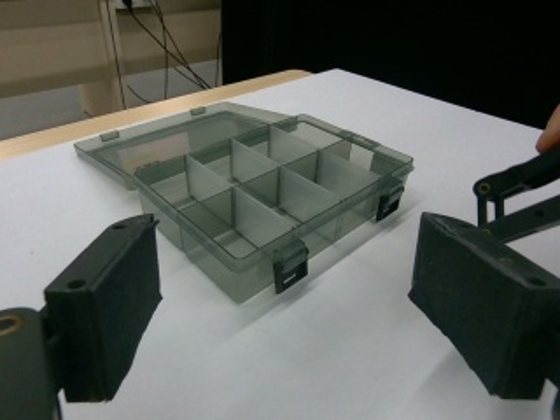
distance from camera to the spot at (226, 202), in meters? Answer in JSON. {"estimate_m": 0.277}
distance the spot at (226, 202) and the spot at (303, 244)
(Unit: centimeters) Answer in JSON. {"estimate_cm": 6.9}
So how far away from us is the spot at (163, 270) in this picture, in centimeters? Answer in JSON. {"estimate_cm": 26.1}
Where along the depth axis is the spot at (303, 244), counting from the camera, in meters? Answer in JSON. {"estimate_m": 0.245}
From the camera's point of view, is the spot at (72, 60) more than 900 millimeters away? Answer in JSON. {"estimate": true}
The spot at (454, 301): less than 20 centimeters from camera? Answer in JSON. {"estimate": true}
